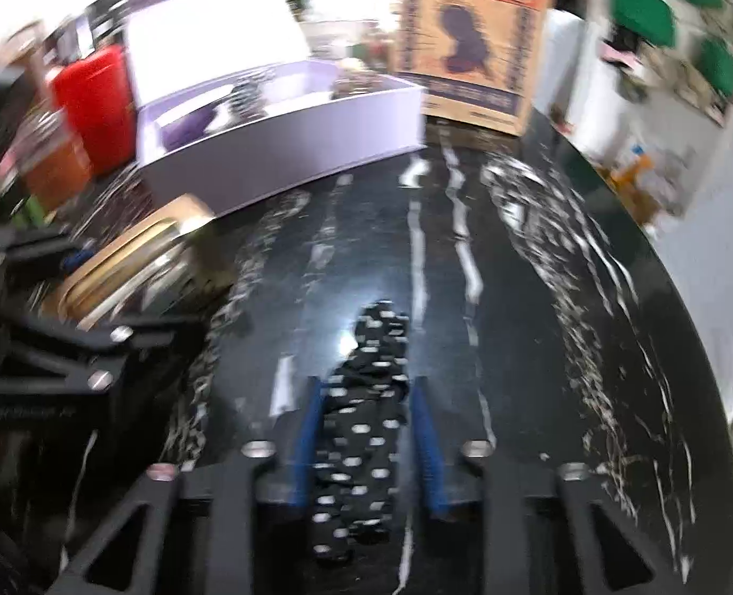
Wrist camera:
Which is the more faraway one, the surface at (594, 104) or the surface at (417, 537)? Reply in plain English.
It would be the surface at (594, 104).
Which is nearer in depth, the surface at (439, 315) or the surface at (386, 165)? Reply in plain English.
The surface at (439, 315).
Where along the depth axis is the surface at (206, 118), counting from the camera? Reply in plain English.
28.7 centimetres or so.
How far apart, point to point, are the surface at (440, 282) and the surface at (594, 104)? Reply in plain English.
They're about 209.0 centimetres apart.
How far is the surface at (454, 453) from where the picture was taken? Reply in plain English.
7.5 centimetres.
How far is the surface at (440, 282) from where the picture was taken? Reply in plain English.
16.9 centimetres or so.
